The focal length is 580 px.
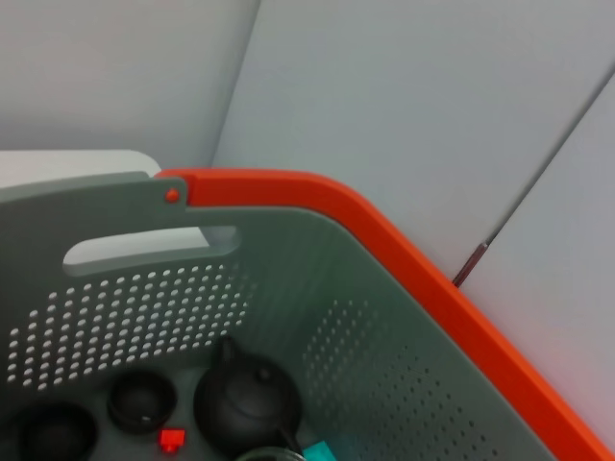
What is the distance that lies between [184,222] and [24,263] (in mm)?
88

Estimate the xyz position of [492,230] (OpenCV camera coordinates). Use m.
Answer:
(0.124, -0.002, 0.405)

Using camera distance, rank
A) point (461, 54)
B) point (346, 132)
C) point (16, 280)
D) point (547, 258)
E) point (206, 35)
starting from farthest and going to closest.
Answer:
point (206, 35), point (346, 132), point (461, 54), point (547, 258), point (16, 280)

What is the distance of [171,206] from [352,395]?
0.20 metres

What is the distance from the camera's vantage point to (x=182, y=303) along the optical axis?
40.0 centimetres

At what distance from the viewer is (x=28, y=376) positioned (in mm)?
365

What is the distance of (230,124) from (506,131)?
0.41 metres

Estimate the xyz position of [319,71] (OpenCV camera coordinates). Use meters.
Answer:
(0.006, -0.161, 0.578)

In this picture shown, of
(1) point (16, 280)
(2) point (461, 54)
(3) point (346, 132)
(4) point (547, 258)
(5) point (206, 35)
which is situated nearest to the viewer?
(1) point (16, 280)

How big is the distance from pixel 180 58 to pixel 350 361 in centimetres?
40.2

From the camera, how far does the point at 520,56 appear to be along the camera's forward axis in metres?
0.39

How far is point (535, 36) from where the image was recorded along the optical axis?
0.38 m

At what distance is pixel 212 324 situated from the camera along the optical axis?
0.43 m

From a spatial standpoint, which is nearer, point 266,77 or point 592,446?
point 592,446

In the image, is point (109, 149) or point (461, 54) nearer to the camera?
point (461, 54)

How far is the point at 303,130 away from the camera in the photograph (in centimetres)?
60.9

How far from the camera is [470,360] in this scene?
1.150 ft

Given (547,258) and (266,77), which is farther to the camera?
(266,77)

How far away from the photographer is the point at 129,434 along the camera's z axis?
0.41 metres

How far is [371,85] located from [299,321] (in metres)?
0.22

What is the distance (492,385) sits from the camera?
0.34m

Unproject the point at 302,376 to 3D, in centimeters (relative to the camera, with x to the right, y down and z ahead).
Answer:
(-0.9, 11.5, 46.8)

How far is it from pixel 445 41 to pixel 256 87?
11.08 inches
